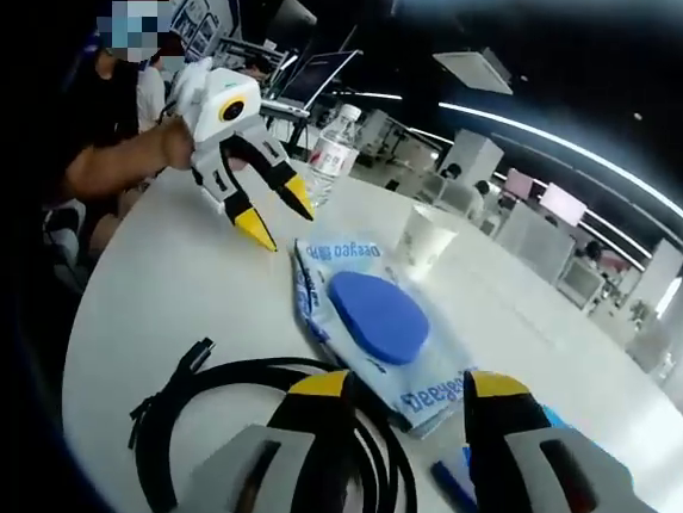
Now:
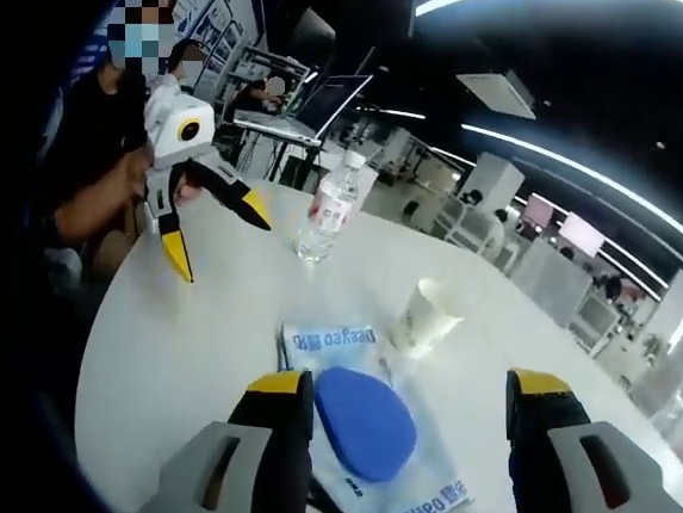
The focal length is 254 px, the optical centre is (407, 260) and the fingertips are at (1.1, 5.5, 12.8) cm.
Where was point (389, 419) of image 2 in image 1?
[401, 311]
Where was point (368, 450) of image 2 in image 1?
[386, 335]
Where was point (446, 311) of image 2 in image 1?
[441, 226]
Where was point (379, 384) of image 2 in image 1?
[388, 285]
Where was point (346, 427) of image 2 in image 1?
[362, 316]
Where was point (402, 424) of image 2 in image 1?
[414, 315]
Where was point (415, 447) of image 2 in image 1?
[429, 336]
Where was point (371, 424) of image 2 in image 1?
[385, 314]
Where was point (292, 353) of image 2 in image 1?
[306, 260]
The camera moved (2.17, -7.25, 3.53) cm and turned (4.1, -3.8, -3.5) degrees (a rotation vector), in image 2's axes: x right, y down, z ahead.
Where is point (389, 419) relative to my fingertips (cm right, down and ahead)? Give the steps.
In image 1: (401, 311)
Lens distortion: too large to triangulate
Estimated depth ~ 18.1 cm
Right of the camera ~ -1.5 cm
Down from the camera ~ 13.2 cm
From the fingertips = (right, down, depth) - fingertips = (-1.5, 13.2, 18.1) - (1.1, 5.5, 12.8) = (-2.6, 7.7, 5.3) cm
Would closing now pinch that exact spot? no
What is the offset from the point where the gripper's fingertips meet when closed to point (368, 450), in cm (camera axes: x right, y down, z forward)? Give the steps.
In image 1: (386, 335)
Lens distortion: too large to triangulate
Estimated depth ~ 14.9 cm
Right of the camera ~ -2.9 cm
Down from the camera ~ 14.2 cm
From the fingertips = (right, down, depth) - fingertips = (-2.9, 14.2, 14.9) - (1.1, 5.5, 12.8) = (-4.0, 8.7, 2.1) cm
Would closing now pinch that exact spot? no
